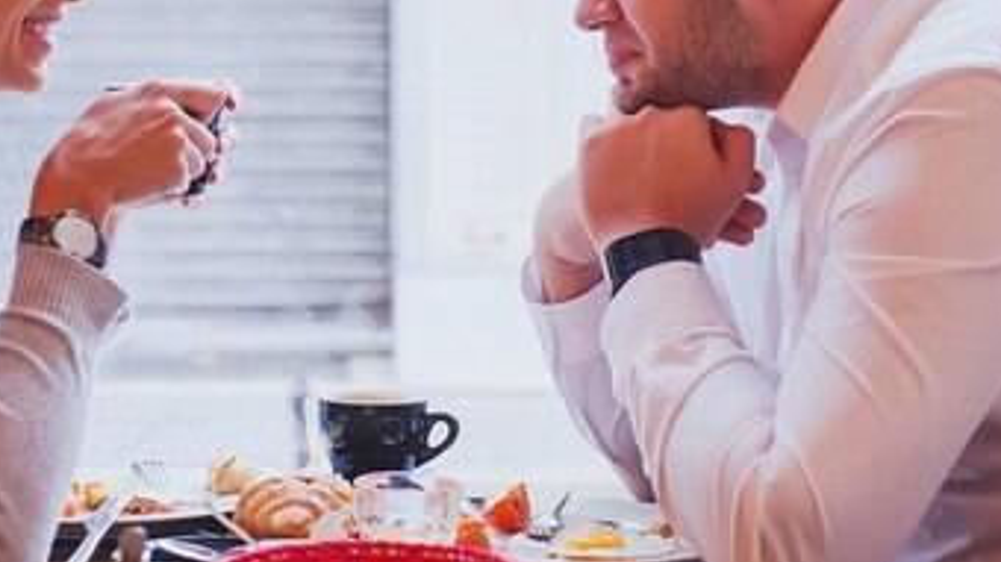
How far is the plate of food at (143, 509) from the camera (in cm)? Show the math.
Edges: (57, 524), (216, 510)
Actual size ≈ 14.2 cm
Size in pixels = √((216 - 57)² + (524 - 510)²) = 160 px
Focal length ≈ 2090 px
Distance from the camera = focal length · actual size / size in pixels = 2090 · 14.2 / 160 = 185.5 cm
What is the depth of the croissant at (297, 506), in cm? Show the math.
Edges: (232, 504), (349, 504)
Actual size ≈ 10.0 cm
Size in pixels = 349 - 232 = 117 px
Distance from the camera = focal length · actual size / size in pixels = 2090 · 10.0 / 117 = 178.6 cm
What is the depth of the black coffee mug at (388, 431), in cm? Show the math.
Edges: (325, 441), (457, 418)
Actual size ≈ 12.5 cm
Size in pixels = √((457 - 325)² + (441 - 418)²) = 134 px
Distance from the camera = focal length · actual size / size in pixels = 2090 · 12.5 / 134 = 195.0 cm
